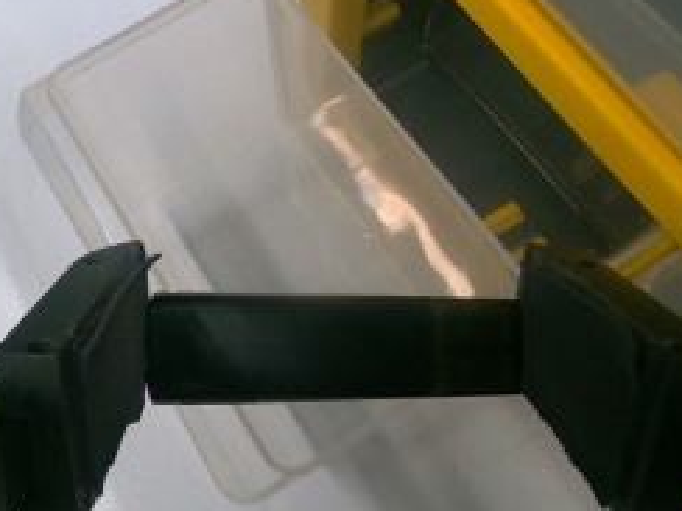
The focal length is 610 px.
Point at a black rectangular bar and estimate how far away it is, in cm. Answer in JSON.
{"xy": [328, 347], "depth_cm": 9.1}
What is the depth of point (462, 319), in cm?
9.4
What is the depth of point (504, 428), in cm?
21.8
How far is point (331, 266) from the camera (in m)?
0.242
